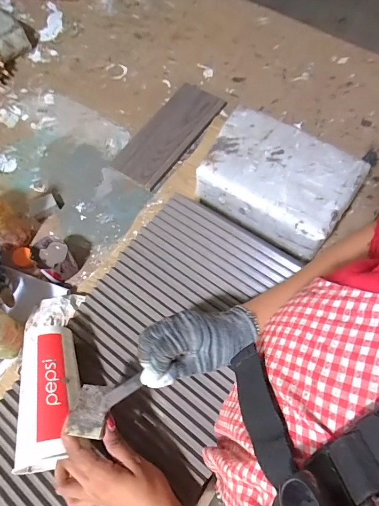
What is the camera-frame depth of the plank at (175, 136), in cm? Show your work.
Opposite edges: (207, 92), (130, 179)
Physical size across the view ≈ 26.8 cm
Size in the image = √((207 - 130)² + (179 - 92)²) = 116 px
Focal length ≈ 340 px
Distance = focal length × physical size / size in the image = 340 × 26.8 / 116 = 78.6 cm
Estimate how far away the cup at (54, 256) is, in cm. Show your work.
Opposite edges: (42, 238), (67, 281)
Physical size across the view ≈ 9.5 cm
Size in the image = √((67 - 42)² + (281 - 238)²) = 50 px
Distance = focal length × physical size / size in the image = 340 × 9.5 / 50 = 64.6 cm
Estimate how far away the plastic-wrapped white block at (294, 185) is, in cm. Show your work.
Opposite edges: (215, 140), (343, 215)
Physical size across the view ≈ 28.9 cm
Size in the image = √((343 - 215)² + (215 - 140)²) = 148 px
Distance = focal length × physical size / size in the image = 340 × 28.9 / 148 = 66.4 cm
